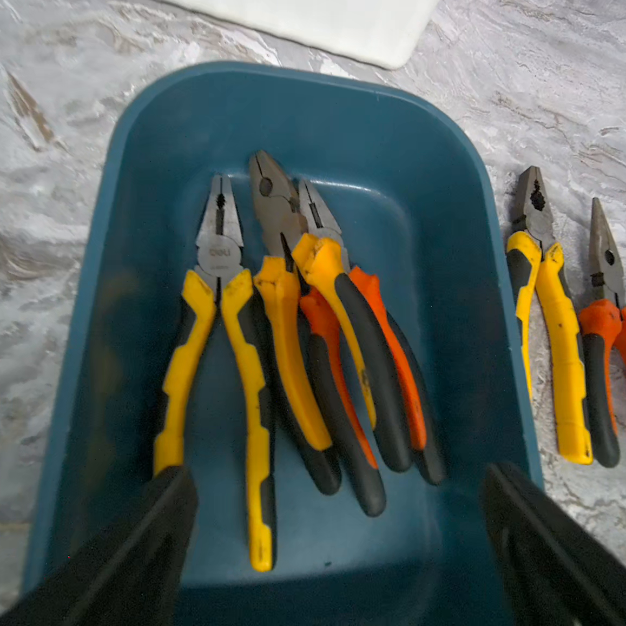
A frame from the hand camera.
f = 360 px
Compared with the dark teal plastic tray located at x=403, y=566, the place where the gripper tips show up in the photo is higher.
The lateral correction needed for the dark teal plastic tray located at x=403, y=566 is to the right.
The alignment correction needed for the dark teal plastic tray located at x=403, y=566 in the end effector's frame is 2.9 centimeters to the right and 9.9 centimeters down.
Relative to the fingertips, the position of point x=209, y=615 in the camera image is lower.
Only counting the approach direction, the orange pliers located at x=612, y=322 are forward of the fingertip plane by 12.3 centimeters.
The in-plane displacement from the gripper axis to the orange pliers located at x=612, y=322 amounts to 16.5 centimeters to the right and 3.1 centimeters down.
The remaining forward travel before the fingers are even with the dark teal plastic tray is 3.3 centimeters.
